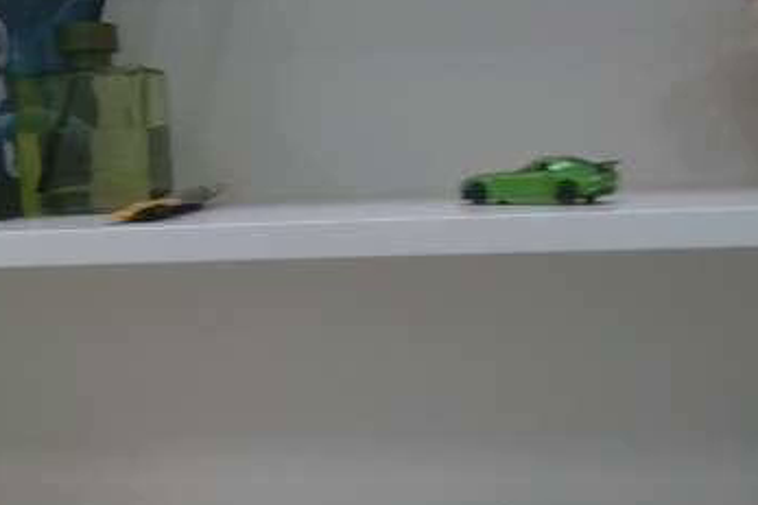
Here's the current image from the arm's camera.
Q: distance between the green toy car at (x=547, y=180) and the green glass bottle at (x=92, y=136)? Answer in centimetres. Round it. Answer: 27 centimeters
